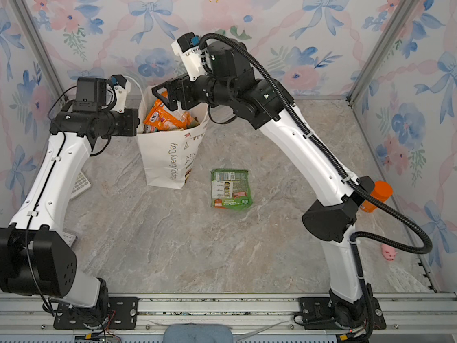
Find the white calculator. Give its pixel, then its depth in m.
(81, 184), 0.972 m
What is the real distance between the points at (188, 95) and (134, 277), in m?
0.521
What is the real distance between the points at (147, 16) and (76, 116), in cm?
56.5
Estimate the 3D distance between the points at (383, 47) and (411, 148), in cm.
35.8
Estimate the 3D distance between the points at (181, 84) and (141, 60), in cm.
58.5
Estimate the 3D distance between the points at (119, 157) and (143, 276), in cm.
39.8
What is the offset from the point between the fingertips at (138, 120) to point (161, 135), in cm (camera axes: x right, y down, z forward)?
6.5, 4.0, -3.1
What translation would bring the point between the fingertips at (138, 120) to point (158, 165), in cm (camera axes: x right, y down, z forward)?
4.8, 13.0, 6.5
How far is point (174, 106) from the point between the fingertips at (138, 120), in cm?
21.5
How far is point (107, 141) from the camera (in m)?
0.712
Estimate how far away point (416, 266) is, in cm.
83.3
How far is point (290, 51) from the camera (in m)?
1.108
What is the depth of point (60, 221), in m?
0.459
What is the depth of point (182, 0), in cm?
96.2
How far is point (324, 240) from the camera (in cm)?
56.0
